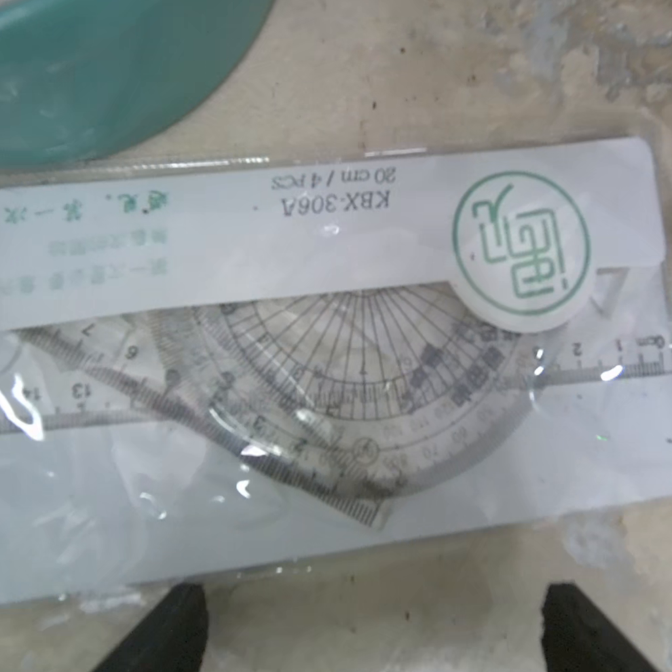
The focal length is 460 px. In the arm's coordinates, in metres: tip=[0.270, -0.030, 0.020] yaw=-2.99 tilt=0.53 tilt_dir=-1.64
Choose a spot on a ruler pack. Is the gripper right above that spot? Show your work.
Ruler pack: pixel (242, 376)
Spot straight below the gripper: (384, 596)
Error right in the image ≈ -0.030 m
Error up in the image ≈ 0.045 m
Image right, in the arm's axes = (cos(yaw), sin(yaw)) = (cos(-2.99), sin(-2.99)) = (-0.989, -0.151)
Image up, in the arm's axes = (-sin(yaw), cos(yaw)) = (0.151, -0.989)
Move = error right * image right + error up * image up = -0.030 * (-0.989, -0.151) + 0.045 * (0.151, -0.989) = (0.036, -0.040) m
New position = tip + move = (0.270, -0.030) + (0.036, -0.040) = (0.306, -0.070) m
Distance to move = sqrt(0.036^2 + (-0.040)^2) = 0.054 m
Lined up (within 0.02 m)? 0.054 >= 0.02, so no
